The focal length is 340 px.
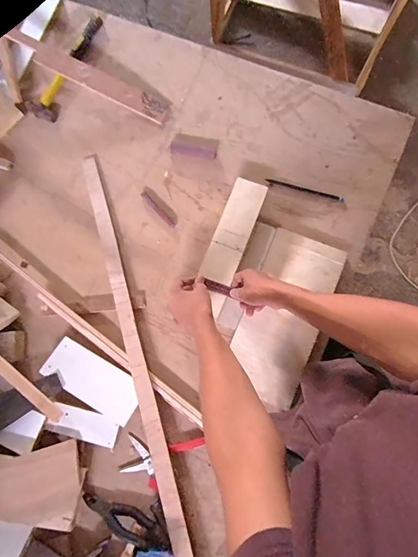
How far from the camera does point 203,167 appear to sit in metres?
0.727

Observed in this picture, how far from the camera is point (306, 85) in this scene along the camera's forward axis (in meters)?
0.734

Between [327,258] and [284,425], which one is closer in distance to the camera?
[284,425]

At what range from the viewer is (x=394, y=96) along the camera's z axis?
1.477m

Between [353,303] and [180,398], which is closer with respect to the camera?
[353,303]

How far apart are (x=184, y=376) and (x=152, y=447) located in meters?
0.139

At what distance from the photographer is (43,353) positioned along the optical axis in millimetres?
687

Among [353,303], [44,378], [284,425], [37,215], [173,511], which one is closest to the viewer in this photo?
[353,303]

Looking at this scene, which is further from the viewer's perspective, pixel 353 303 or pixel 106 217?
pixel 106 217

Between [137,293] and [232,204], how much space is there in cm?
26.5

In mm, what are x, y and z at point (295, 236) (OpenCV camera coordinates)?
(174, -85, 683)

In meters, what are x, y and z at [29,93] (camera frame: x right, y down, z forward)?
(-0.400, -0.410, 0.754)

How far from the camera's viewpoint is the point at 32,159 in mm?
748

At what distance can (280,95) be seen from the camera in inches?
28.52

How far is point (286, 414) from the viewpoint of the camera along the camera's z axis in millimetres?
564

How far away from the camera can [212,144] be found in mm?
731

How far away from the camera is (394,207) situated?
137.9 centimetres

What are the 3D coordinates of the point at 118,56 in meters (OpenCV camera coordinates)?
(-0.204, -0.500, 0.763)

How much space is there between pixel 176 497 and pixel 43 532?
0.236 meters

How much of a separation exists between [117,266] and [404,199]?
1.241 metres

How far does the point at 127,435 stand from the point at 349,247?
0.581 meters

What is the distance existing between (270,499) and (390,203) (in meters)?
1.378

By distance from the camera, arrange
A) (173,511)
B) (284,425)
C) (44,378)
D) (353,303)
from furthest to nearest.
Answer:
(44,378)
(173,511)
(284,425)
(353,303)
